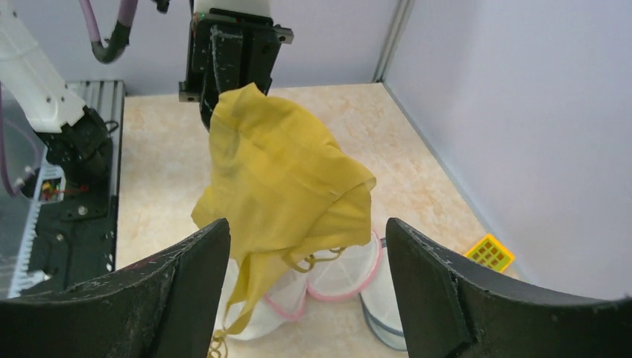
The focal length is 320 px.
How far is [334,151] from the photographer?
22.1cm

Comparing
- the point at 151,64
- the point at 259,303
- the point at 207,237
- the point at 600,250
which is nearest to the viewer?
the point at 207,237

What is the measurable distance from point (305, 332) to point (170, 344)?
0.455 metres

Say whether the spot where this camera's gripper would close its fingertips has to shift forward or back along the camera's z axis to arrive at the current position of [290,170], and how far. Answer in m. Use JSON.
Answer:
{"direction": "forward", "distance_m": 0.086}

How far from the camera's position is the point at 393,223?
141mm

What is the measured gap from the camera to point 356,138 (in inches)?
31.83

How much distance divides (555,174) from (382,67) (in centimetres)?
58.9

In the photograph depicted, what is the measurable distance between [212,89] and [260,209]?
0.370ft

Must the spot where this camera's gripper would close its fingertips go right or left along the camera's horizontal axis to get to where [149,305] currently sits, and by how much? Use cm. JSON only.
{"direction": "left", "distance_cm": 3.5}

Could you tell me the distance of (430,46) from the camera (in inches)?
31.92

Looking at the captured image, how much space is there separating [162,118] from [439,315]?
0.782m

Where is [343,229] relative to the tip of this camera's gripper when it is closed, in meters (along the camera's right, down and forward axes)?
(0.026, 0.017, 0.103)

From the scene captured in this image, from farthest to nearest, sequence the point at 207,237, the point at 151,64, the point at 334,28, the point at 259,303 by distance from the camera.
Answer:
the point at 334,28
the point at 151,64
the point at 259,303
the point at 207,237

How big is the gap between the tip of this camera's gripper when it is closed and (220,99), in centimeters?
14.8

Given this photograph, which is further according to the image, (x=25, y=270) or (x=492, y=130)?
(x=492, y=130)

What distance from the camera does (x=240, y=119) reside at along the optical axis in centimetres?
24.7

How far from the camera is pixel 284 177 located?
0.238m

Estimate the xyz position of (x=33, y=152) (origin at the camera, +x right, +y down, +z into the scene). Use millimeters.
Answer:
(-550, -56, 619)

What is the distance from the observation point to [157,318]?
7.9 centimetres

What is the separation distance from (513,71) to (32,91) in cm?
79.4

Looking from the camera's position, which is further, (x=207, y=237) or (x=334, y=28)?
(x=334, y=28)

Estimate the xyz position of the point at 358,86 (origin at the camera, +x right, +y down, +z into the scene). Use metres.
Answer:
(0.124, -0.280, 0.957)

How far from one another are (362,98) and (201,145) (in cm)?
46.8

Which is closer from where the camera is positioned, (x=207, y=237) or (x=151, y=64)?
(x=207, y=237)

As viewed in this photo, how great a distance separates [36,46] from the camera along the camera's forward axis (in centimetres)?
42.7

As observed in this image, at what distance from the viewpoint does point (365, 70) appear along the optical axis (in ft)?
3.294

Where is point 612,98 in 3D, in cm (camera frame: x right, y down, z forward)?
(44.3, -12.3, 47.6)
